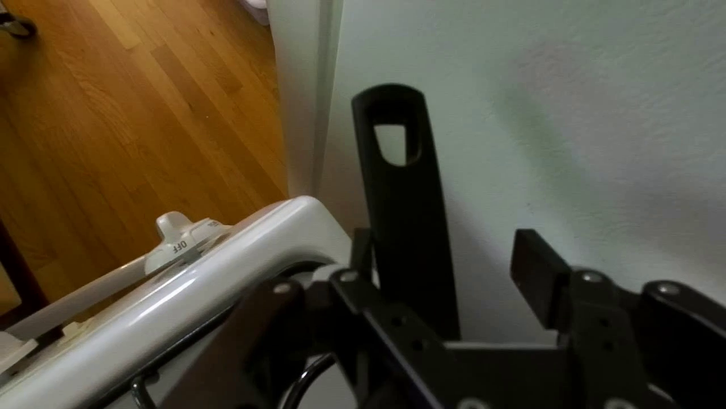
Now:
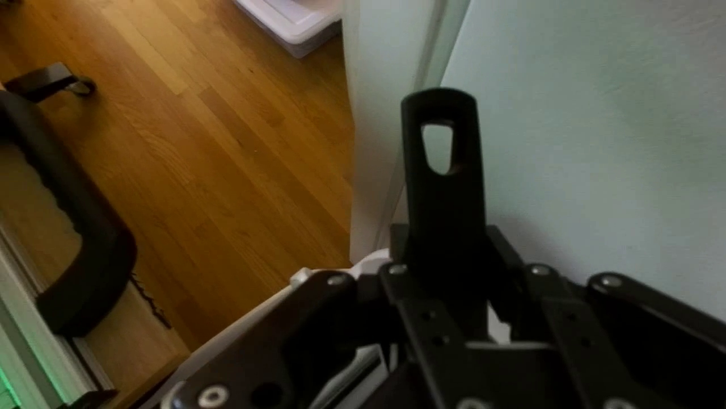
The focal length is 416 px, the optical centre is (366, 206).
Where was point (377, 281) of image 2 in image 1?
on the gripper
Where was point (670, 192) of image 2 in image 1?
[567, 120]
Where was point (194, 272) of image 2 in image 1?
[125, 238]
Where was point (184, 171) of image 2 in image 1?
[126, 131]
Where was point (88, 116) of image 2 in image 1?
[24, 61]
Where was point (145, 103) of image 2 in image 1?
[90, 54]
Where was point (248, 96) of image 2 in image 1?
[205, 59]
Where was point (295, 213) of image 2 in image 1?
[242, 186]
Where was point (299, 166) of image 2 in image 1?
[252, 137]
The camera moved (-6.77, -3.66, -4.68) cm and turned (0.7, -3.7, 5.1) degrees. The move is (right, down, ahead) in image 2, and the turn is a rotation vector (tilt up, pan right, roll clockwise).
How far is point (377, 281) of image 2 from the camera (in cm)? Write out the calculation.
Same point in image 1: it moves with the camera, so can't triangulate
Estimated depth ≈ 12.7 cm
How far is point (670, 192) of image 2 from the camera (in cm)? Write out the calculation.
Same point in image 1: (567, 120)
Lens distortion: small
Without the rotation = (567, 120) rotated by (-0.7, 3.7, -5.1) degrees = (592, 103)
Shift in y = 103 − 192 = -89 px
Pixels from centre = 103 − 206 = -103 px
Depth = (focal length × move down − pixels from centre × move ahead) / shift = (416 × (-3.66) − (-103) × (-4.68)) / (-89) = (-1522.56 − 482.04) / (-89) = -2004.6 / (-89) = 22.5 cm
